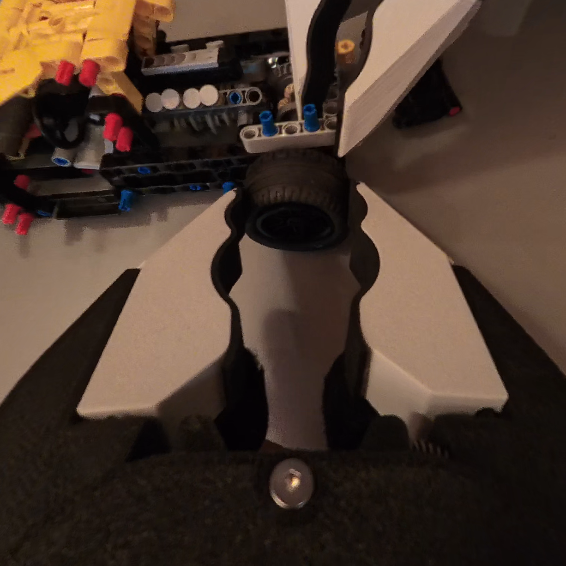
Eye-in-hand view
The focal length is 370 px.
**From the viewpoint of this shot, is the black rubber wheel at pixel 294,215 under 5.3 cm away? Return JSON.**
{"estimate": false}

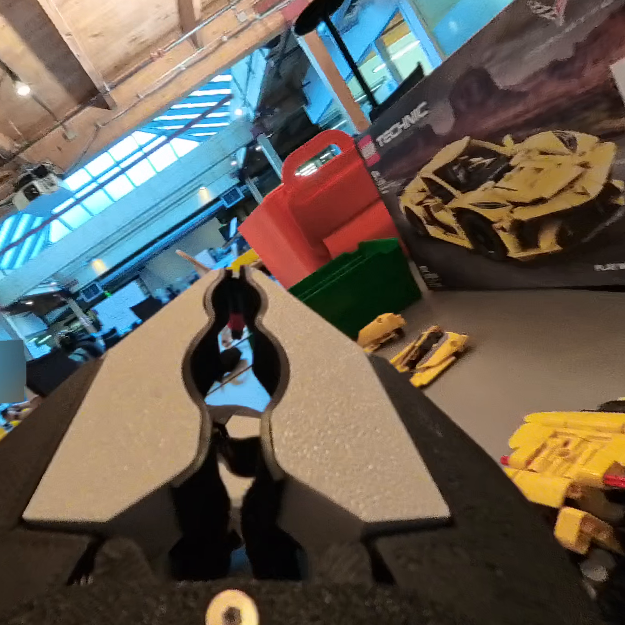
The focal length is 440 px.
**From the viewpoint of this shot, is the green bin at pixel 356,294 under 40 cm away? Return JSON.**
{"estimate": false}

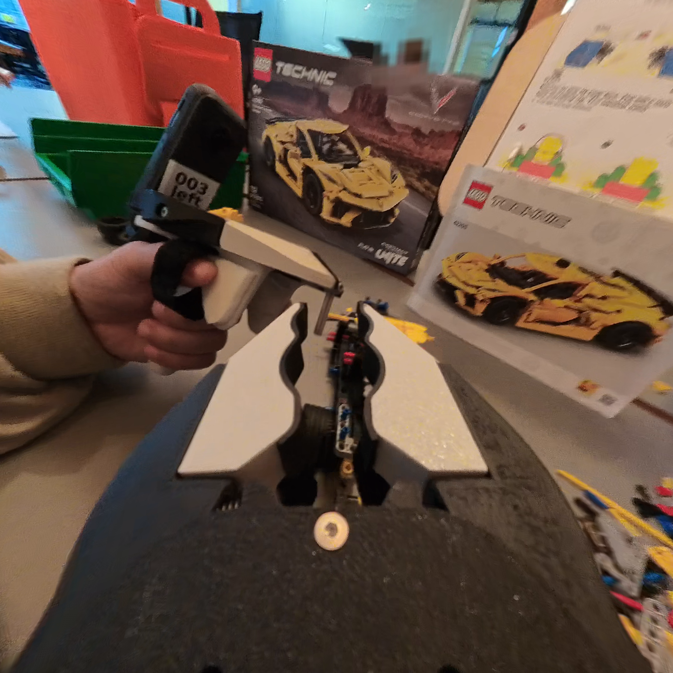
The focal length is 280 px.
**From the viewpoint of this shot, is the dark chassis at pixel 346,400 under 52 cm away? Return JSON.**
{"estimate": true}

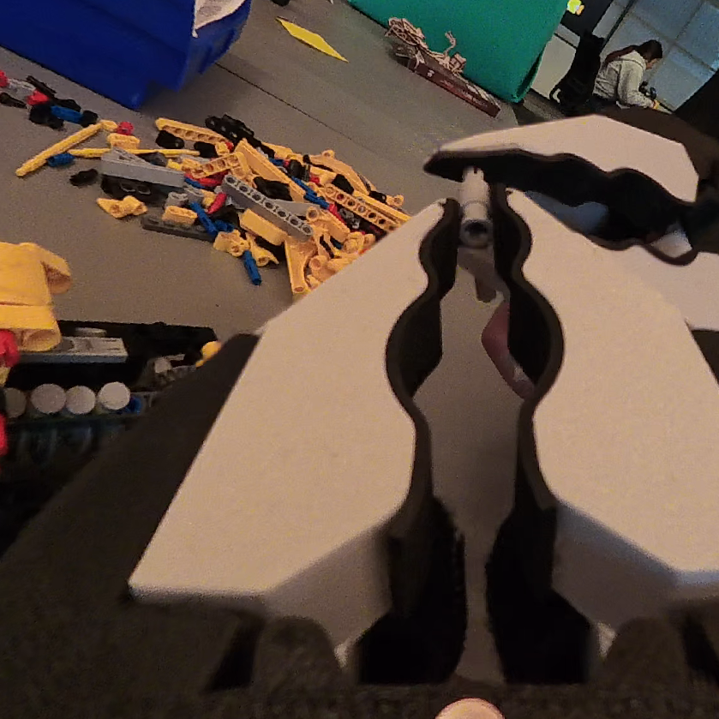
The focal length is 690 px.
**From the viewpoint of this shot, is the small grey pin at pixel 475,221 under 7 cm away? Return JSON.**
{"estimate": false}

